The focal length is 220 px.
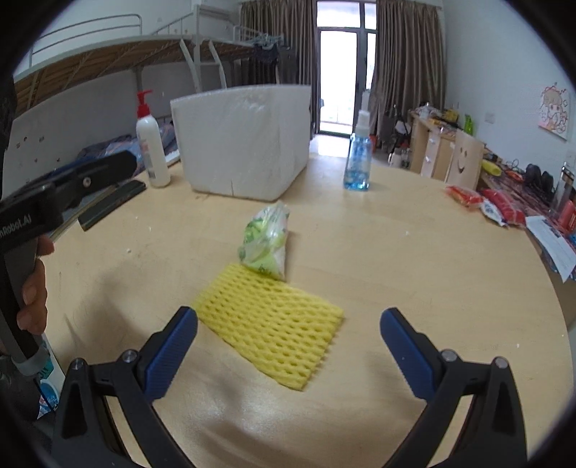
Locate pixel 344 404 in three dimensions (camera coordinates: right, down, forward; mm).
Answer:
(39, 109, 119)

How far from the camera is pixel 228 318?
0.162 m

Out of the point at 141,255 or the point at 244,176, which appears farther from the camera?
the point at 244,176

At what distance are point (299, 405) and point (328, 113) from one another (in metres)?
3.953

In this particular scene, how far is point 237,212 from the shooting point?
296mm

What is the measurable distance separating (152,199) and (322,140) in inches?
129.28

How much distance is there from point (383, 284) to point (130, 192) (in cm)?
45.5

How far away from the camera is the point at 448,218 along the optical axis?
0.287m

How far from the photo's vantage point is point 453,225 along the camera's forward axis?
27.3cm

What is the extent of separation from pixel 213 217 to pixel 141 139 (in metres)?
0.232

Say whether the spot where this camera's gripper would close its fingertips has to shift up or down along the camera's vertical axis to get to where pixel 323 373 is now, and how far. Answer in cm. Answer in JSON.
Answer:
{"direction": "down", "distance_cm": 5.6}

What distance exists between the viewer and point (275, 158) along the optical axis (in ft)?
0.879

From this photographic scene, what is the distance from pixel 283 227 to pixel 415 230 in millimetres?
181

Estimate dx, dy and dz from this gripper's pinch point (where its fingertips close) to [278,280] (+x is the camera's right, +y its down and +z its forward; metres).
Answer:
(-0.010, -0.006, 0.064)

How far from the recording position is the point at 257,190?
0.303 m

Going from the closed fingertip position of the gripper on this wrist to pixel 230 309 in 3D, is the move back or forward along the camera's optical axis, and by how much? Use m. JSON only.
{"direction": "forward", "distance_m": 0.038}

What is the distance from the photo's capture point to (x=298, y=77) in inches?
110.16

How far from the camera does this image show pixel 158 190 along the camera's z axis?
0.364 meters

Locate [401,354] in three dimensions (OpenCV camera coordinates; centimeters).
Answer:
(5.0, 4.8, 8.0)

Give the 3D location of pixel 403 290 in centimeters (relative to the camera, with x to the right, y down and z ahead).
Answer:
(11.2, 4.4, 19.1)

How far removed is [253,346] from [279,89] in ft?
0.879

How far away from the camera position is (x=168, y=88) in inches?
78.26

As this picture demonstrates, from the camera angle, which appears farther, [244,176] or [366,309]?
[244,176]

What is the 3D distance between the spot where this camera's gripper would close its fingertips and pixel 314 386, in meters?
0.065

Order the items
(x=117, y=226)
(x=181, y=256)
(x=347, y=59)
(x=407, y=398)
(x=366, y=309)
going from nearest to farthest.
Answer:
(x=407, y=398), (x=366, y=309), (x=181, y=256), (x=117, y=226), (x=347, y=59)

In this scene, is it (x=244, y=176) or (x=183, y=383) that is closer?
(x=183, y=383)

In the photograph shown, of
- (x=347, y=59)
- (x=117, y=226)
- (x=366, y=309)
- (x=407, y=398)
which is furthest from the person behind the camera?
(x=347, y=59)
